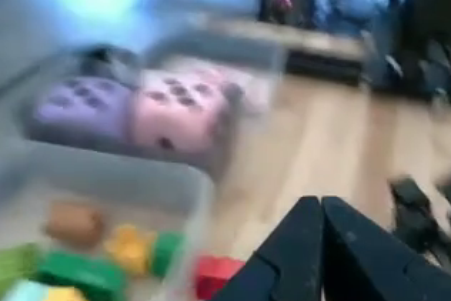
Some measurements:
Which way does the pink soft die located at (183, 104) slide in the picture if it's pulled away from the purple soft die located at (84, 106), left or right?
right
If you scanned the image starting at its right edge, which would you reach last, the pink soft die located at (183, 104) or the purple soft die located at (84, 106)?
the purple soft die
